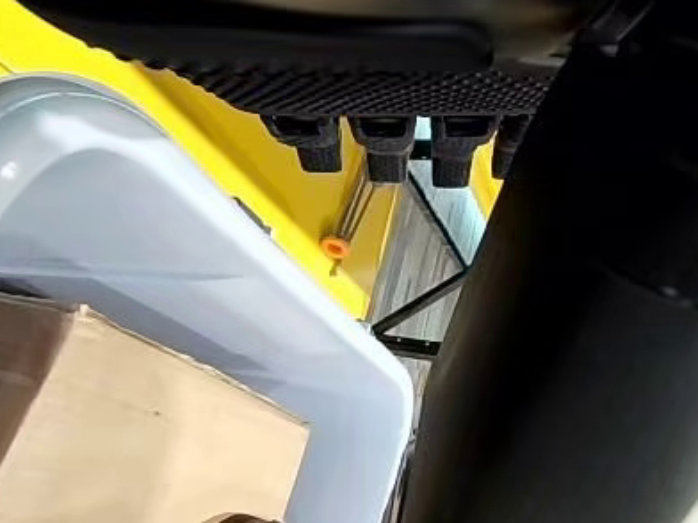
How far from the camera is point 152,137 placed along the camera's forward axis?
0.210 meters

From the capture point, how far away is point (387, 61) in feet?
0.199

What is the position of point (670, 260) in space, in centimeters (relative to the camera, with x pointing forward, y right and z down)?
(4.8, 3.1, 0.0)

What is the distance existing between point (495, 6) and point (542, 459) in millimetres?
52

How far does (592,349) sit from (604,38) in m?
0.033

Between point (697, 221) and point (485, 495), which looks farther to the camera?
point (485, 495)

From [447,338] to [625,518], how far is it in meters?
0.031

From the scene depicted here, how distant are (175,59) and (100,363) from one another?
25.0cm

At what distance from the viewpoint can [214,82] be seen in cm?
8.2

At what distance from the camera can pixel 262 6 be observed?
0.180 feet

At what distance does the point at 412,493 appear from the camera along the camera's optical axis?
8.3 cm

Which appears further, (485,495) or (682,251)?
(485,495)

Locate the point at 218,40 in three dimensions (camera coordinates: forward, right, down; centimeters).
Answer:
(6.1, -1.5, -2.5)

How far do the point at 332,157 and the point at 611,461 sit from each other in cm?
11.3

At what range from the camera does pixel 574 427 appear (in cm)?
6.1

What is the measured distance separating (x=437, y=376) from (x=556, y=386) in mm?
21

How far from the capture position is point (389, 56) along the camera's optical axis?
0.059 metres

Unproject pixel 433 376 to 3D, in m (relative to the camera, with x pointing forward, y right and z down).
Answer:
(0.079, 0.012, 0.017)

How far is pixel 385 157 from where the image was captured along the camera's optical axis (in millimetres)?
147

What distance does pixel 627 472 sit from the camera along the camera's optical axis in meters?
0.061
